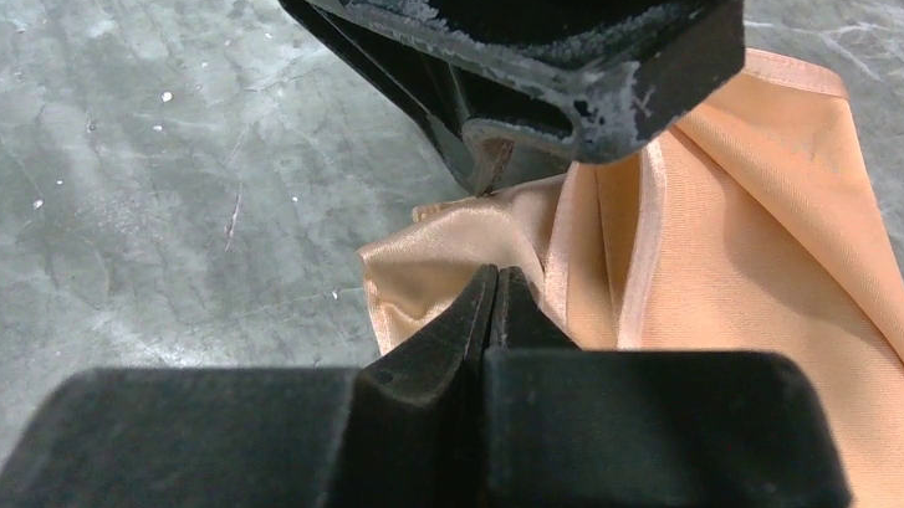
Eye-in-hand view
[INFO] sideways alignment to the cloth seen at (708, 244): 6 centimetres to the right
